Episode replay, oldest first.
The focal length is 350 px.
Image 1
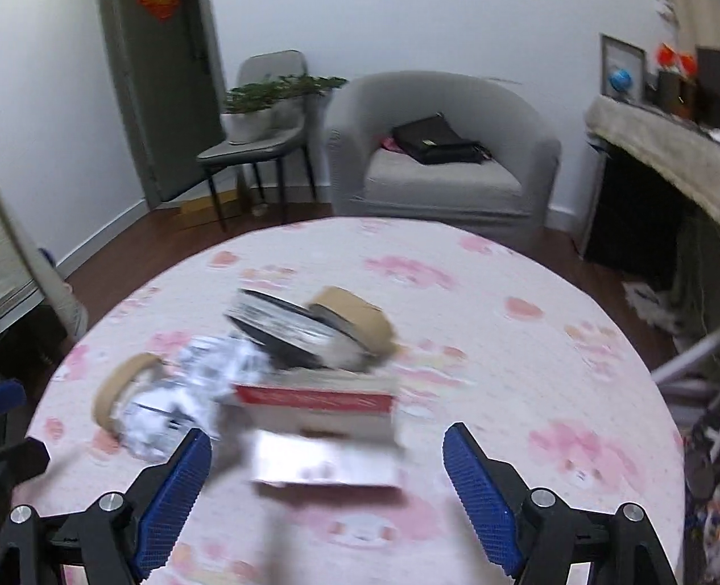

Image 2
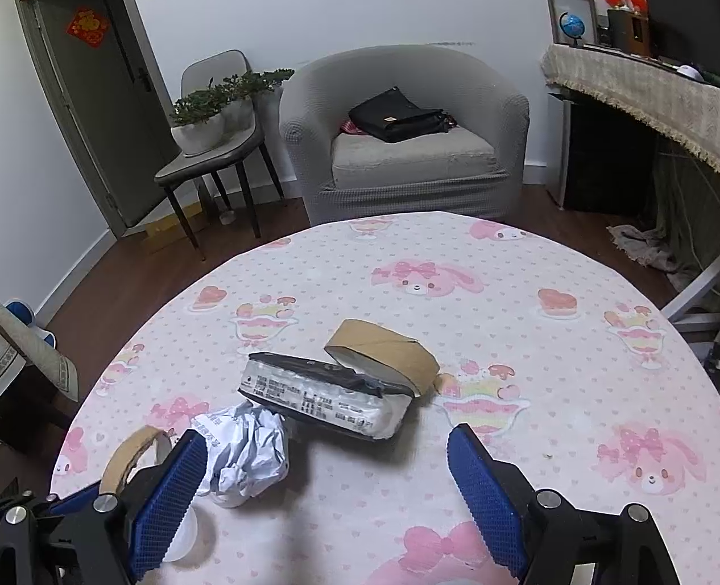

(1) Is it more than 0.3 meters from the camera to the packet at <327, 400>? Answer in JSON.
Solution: {"estimate": false}
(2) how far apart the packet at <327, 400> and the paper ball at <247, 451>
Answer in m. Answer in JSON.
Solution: {"estimate_m": 0.043}
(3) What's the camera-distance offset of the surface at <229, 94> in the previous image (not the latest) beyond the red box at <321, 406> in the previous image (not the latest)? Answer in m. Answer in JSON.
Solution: {"estimate_m": 1.003}
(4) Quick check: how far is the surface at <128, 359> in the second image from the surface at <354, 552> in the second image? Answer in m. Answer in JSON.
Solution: {"estimate_m": 0.242}
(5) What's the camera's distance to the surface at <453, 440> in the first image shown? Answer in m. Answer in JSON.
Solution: {"estimate_m": 0.105}
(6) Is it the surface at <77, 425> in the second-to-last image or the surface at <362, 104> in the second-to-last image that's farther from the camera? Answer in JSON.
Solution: {"estimate": "surface at <362, 104> in the second-to-last image"}
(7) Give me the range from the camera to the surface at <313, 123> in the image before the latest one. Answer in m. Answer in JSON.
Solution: {"estimate_m": 1.529}
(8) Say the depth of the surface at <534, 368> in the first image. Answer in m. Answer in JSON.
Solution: {"estimate_m": 0.208}
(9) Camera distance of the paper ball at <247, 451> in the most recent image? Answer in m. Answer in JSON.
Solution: {"estimate_m": 0.134}
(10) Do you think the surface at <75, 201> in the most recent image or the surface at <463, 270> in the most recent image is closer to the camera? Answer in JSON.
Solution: {"estimate": "surface at <463, 270> in the most recent image"}
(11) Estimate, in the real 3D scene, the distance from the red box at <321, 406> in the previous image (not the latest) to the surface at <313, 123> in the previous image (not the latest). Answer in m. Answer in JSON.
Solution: {"estimate_m": 1.638}
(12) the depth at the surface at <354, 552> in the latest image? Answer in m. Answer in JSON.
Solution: {"estimate_m": 0.127}
